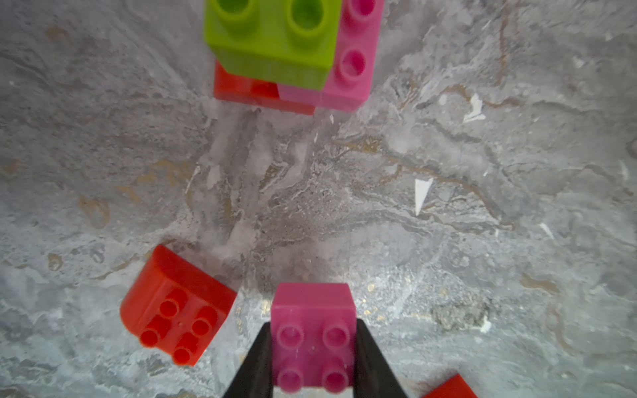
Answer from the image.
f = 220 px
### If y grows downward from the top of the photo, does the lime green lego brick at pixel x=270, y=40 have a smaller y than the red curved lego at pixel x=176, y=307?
yes

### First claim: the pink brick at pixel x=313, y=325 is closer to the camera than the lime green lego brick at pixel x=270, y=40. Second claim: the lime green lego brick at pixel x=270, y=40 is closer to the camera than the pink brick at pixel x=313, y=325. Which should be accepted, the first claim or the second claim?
the second claim

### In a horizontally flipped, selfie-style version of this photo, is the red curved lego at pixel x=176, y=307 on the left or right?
right

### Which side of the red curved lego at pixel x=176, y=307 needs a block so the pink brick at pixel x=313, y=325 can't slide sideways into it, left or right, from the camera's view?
right

